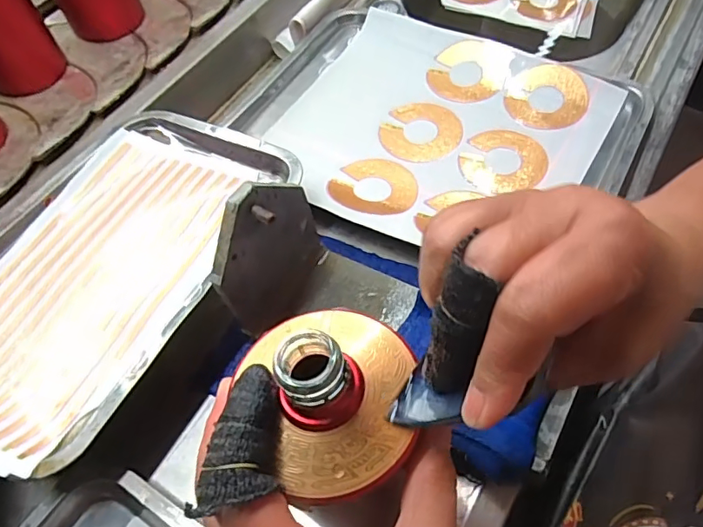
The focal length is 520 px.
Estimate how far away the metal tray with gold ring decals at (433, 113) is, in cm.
51.7
